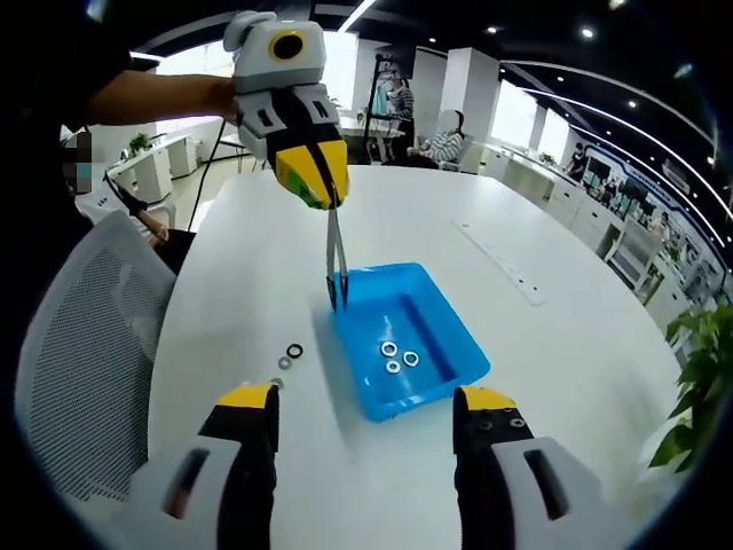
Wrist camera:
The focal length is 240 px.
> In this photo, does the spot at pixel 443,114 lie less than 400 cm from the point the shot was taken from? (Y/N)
Y
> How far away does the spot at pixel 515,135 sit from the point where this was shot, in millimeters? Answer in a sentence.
From where the picture was taken, the spot at pixel 515,135 is about 3947 mm away.
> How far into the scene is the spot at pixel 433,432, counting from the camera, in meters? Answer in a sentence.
In camera coordinates, the spot at pixel 433,432 has a depth of 0.193 m.
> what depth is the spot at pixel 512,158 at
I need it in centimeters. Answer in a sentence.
The spot at pixel 512,158 is at a depth of 236.9 cm.
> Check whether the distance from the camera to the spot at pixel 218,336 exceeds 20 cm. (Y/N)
Y
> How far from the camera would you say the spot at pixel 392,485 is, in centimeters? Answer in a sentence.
The spot at pixel 392,485 is at a depth of 15.2 cm.
